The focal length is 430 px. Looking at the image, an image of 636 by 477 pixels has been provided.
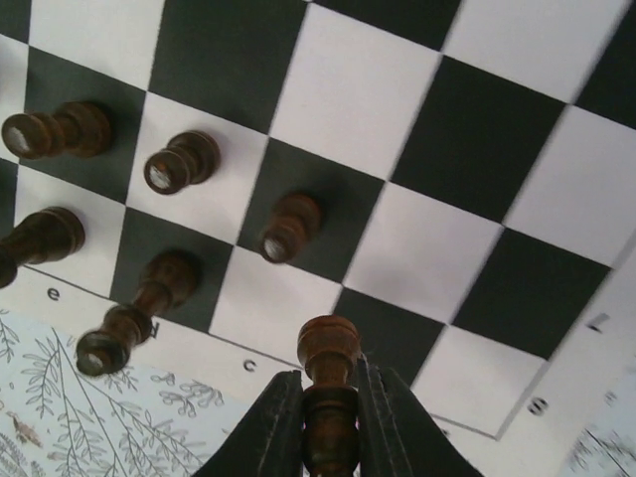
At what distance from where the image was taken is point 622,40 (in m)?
0.106

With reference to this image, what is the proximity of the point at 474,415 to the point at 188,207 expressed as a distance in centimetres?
12.3

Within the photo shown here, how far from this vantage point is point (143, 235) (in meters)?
0.142

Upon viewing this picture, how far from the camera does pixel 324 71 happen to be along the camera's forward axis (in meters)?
0.117

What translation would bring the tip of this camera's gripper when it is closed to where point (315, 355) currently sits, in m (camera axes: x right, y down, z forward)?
(-0.005, -0.007, 0.008)

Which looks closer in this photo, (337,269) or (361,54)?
(361,54)

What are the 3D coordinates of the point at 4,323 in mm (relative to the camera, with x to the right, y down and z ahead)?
(-120, 32, 165)

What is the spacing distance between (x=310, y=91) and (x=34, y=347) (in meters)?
0.144

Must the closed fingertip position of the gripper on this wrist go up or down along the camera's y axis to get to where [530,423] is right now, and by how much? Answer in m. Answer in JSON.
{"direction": "down", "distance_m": 0.031}

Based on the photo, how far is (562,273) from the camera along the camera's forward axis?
0.128 m

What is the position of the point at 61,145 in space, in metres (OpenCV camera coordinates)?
(-0.068, -0.025, 0.115)

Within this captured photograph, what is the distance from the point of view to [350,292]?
5.49 inches

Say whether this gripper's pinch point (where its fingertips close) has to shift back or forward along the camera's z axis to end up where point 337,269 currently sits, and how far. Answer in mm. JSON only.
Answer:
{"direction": "forward", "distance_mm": 42}

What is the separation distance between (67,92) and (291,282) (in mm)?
89

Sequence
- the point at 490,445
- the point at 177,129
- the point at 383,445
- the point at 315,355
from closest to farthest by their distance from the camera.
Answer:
the point at 383,445 → the point at 315,355 → the point at 177,129 → the point at 490,445

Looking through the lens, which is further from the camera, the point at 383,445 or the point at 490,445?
the point at 490,445

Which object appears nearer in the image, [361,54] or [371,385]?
[371,385]

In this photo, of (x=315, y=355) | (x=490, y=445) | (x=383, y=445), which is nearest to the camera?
(x=383, y=445)

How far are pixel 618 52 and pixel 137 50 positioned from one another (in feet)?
0.423

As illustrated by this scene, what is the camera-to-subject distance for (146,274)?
5.33 inches

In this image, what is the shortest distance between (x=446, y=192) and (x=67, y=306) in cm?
13.8

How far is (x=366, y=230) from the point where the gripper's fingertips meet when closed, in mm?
53

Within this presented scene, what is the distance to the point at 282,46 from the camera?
116 mm

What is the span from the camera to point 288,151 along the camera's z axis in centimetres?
12.6

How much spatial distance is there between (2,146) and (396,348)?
0.471 feet

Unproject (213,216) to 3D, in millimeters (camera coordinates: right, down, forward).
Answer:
(-33, -7, 136)

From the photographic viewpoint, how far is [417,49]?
0.369 feet
